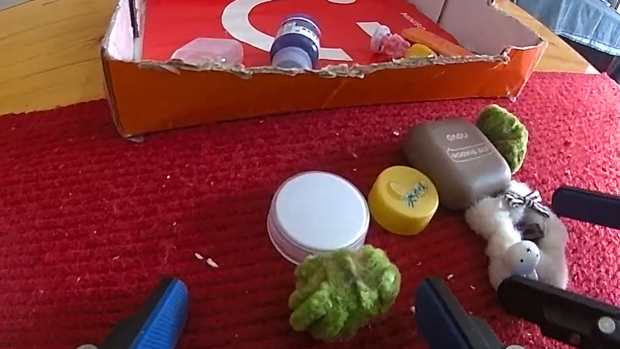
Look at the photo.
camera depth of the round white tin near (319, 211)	0.134m
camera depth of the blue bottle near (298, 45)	0.179m
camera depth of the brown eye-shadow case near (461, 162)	0.153m
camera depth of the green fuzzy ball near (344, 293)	0.103m
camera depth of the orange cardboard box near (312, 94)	0.170m
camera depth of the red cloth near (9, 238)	0.116m
